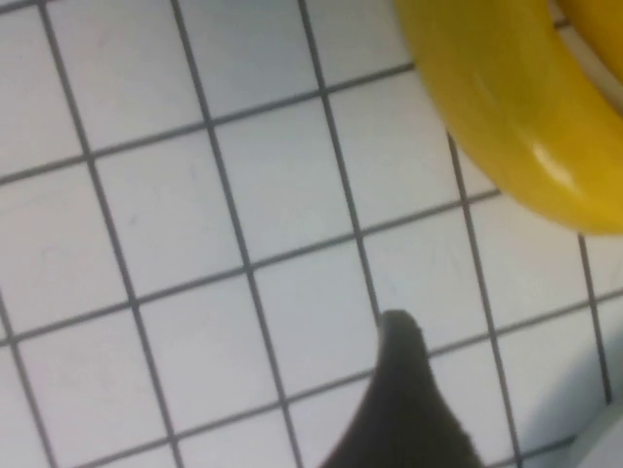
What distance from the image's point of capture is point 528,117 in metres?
0.17

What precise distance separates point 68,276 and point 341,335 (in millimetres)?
94

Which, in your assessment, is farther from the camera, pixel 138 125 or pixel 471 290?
pixel 471 290

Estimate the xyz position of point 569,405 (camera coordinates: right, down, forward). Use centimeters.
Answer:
(9.9, 6.6, 22.7)

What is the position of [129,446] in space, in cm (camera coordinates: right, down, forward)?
(-6.3, 7.3, 20.4)

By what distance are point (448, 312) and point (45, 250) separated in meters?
0.14

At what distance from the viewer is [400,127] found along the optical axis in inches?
8.21

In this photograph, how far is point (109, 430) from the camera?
20.2 centimetres

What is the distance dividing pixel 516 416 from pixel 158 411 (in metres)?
0.13

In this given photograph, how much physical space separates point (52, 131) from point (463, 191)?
0.458ft

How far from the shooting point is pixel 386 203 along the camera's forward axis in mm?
210

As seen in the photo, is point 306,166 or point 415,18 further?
point 306,166

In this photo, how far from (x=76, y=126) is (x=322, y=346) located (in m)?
0.11

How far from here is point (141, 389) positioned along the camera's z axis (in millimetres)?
202

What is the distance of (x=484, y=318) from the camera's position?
21.9 centimetres

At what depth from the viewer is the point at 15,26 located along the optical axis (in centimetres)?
18.6

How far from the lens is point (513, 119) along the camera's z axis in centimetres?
17.3

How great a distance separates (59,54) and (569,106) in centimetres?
15.6

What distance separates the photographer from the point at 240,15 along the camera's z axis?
19.8 cm

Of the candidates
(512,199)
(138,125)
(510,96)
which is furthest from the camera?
(512,199)

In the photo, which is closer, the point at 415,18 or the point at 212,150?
the point at 415,18

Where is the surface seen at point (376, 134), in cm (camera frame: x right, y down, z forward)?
(2.3, -3.5, 20.8)

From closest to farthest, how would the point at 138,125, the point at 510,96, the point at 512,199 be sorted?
1. the point at 510,96
2. the point at 138,125
3. the point at 512,199
